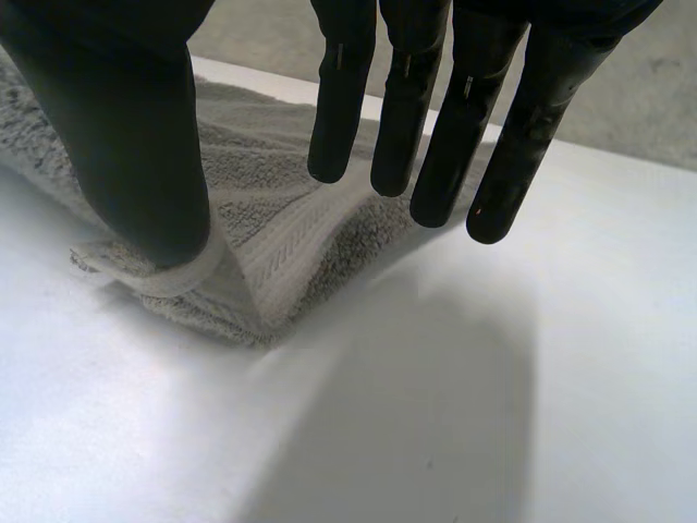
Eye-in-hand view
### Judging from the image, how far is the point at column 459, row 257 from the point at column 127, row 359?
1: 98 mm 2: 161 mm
2

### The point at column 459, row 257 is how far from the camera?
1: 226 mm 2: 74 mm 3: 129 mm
1

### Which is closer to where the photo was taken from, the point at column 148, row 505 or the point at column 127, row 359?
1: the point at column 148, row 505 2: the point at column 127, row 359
1

